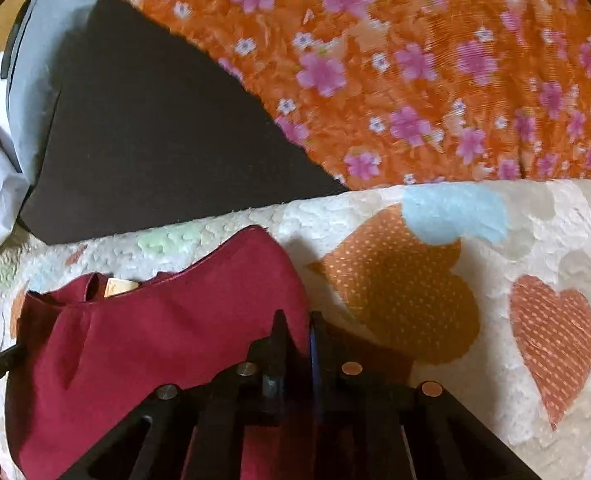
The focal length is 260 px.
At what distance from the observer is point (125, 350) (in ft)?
0.46

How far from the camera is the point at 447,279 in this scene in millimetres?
138

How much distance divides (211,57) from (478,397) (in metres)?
0.26

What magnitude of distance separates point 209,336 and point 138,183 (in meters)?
0.18

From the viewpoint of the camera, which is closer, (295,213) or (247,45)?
(247,45)

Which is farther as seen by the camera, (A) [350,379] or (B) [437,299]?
(B) [437,299]

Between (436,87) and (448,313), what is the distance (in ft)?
0.49

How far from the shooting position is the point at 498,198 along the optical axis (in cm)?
16.1

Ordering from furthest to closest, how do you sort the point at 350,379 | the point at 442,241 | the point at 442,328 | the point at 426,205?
the point at 426,205 → the point at 442,241 → the point at 442,328 → the point at 350,379

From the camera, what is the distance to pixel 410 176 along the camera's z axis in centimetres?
20.3

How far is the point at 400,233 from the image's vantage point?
168 mm

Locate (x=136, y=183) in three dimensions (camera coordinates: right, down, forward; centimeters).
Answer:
(-16.1, -5.9, 22.0)

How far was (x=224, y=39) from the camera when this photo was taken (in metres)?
0.12

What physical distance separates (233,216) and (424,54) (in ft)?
0.67

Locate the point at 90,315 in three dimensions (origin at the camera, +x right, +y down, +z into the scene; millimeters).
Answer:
(-179, 63, 164)

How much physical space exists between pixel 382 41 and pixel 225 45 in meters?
0.10

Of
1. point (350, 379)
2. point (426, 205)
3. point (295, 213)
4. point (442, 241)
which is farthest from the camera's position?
point (295, 213)

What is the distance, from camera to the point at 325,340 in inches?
3.69

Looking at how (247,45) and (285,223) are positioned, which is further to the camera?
(285,223)

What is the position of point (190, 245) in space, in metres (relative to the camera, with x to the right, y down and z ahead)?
(-0.093, 0.004, 0.216)

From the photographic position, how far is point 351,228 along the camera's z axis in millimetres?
182

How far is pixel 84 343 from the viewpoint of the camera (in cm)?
14.9

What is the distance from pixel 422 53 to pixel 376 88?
0.04 metres
